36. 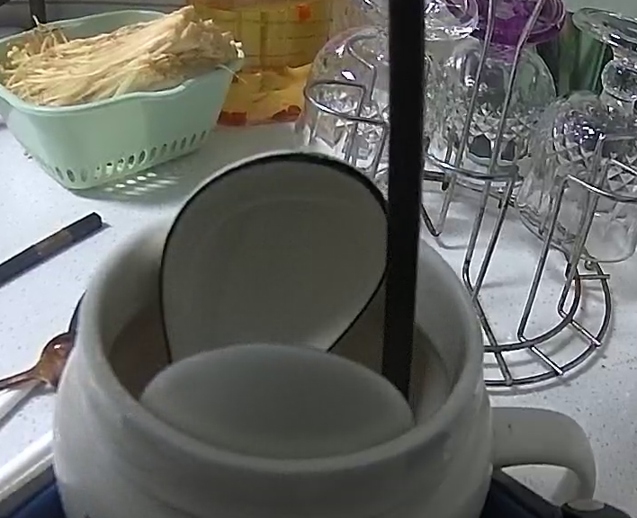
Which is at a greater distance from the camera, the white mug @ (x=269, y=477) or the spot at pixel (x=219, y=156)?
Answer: The spot at pixel (x=219, y=156).
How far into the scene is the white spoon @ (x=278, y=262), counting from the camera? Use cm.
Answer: 10.9 cm.
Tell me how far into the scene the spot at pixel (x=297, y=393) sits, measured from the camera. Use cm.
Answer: 8.5 cm.
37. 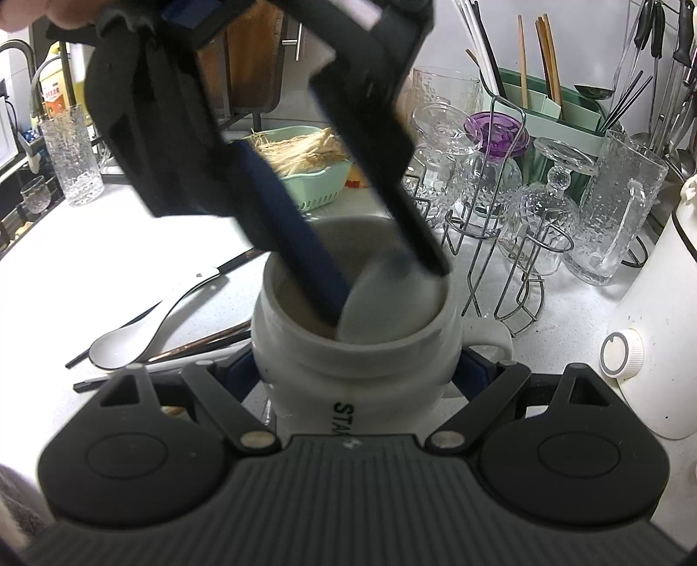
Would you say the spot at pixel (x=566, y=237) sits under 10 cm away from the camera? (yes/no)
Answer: No.
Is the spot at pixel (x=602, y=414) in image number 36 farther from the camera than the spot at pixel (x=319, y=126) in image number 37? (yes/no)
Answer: No.
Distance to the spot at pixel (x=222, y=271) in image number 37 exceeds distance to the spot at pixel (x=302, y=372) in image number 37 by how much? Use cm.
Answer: 19.9 cm.
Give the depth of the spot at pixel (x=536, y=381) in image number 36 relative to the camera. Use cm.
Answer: 27.1 cm.
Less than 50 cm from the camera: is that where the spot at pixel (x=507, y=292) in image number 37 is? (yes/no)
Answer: Yes.
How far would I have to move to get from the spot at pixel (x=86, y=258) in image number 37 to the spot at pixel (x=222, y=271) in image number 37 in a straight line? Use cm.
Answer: 19.6 cm.
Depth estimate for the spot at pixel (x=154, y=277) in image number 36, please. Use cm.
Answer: 10.8 cm.
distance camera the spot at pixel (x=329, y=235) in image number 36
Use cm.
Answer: 10.8 cm.
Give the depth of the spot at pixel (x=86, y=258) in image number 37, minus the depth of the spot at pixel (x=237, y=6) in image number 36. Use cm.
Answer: -10.7 cm.
